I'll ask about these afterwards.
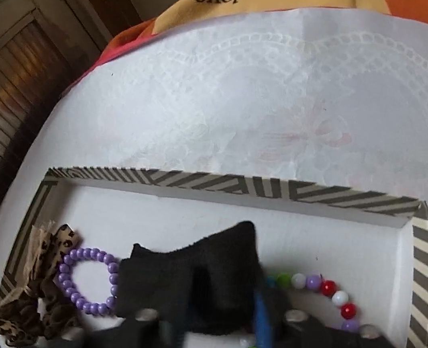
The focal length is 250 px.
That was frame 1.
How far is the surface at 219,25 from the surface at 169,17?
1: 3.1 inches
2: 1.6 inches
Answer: 1: 3.1 inches
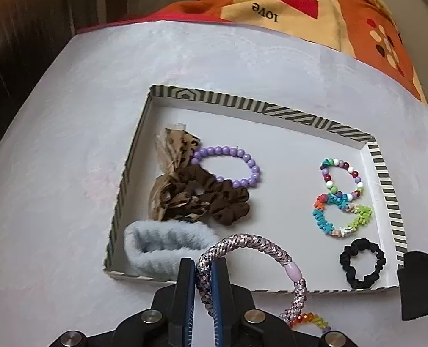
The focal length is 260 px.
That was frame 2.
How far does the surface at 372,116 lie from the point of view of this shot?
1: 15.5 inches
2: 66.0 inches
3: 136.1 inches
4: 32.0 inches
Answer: 1: 15.5 inches
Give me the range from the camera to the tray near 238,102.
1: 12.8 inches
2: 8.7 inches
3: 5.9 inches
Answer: 1: 12.8 inches
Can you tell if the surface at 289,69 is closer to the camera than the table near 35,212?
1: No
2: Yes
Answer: 1: No
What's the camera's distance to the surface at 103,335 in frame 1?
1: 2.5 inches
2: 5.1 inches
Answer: 1: 2.5 inches
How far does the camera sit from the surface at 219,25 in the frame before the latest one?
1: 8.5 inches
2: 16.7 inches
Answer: 1: 8.5 inches
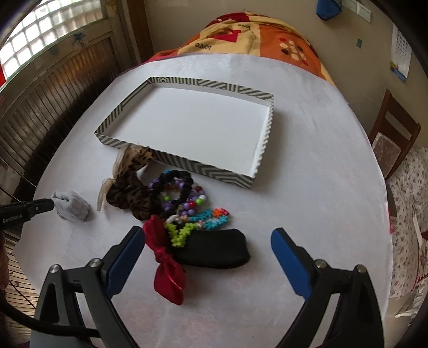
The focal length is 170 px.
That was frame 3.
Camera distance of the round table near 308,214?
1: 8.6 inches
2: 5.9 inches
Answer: 1: 8.6 inches
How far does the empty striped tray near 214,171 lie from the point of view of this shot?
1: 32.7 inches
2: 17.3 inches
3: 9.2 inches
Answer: 3: 9.2 inches
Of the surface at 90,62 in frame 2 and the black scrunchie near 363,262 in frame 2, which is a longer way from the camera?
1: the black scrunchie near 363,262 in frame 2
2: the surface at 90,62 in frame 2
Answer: 2: the surface at 90,62 in frame 2
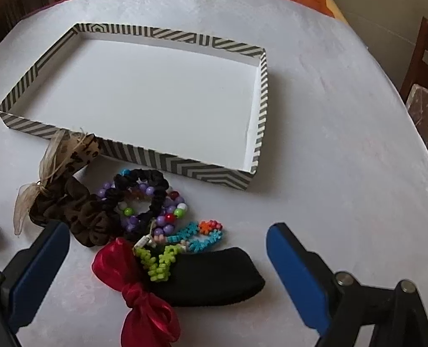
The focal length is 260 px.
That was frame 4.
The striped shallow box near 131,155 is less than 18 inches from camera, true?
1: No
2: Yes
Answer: 2: Yes
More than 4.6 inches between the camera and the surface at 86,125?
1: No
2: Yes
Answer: 2: Yes
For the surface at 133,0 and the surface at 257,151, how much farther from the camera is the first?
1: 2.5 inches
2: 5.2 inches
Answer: 2: 5.2 inches
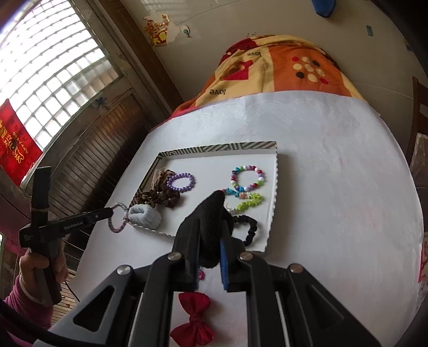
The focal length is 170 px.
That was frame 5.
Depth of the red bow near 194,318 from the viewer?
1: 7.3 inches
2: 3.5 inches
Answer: 1: 7.3 inches
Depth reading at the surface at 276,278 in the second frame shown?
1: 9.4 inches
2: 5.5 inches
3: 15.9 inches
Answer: 1: 9.4 inches
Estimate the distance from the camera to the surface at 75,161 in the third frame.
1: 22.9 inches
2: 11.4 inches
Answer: 2: 11.4 inches
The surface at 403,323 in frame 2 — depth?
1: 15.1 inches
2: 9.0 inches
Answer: 2: 9.0 inches
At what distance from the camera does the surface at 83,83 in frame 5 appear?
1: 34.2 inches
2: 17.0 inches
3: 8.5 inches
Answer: 2: 17.0 inches
